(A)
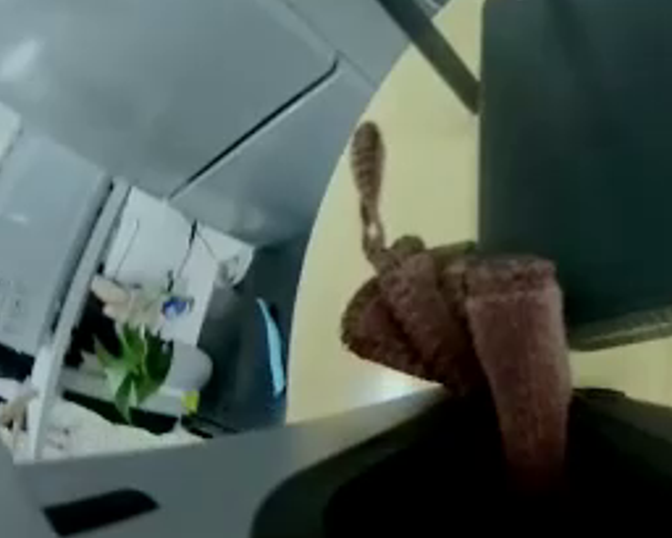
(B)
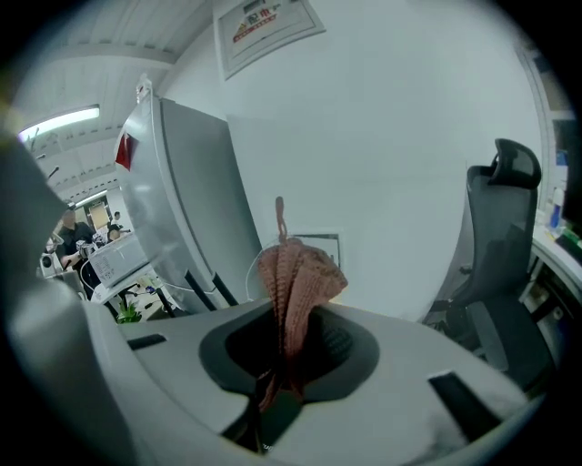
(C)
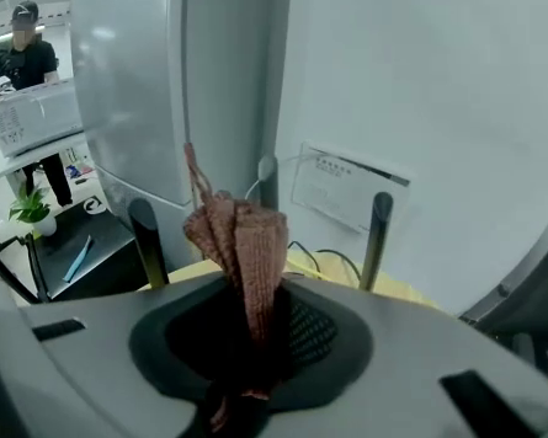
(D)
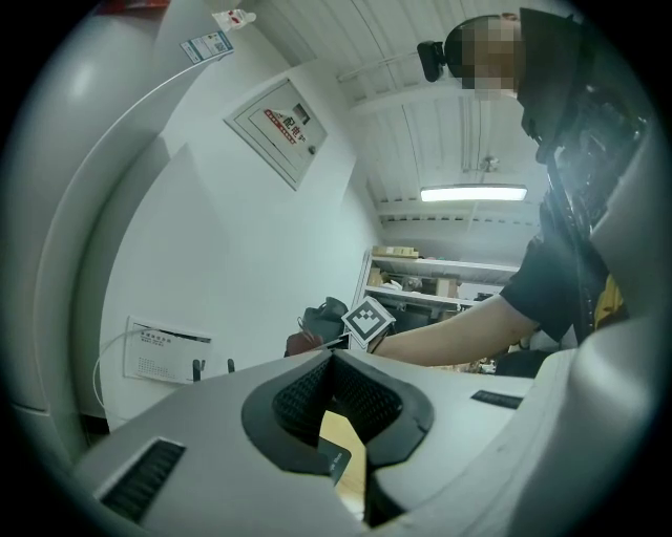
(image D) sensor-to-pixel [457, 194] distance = 1356 millimetres
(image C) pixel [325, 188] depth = 551 millimetres
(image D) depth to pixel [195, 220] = 428 millimetres
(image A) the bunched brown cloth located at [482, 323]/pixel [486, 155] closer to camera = the bunched brown cloth located at [482, 323]
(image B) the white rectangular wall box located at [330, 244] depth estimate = 533 millimetres
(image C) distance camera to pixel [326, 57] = 342 millimetres
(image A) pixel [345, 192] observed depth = 262 millimetres
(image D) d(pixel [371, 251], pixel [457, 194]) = 1251 millimetres
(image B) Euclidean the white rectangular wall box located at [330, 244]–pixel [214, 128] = 829 millimetres
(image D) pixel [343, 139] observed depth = 1090 millimetres
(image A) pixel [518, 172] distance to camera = 105 millimetres
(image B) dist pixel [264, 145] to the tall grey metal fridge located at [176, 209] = 409 millimetres
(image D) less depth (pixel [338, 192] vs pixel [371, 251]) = pixel [338, 192]
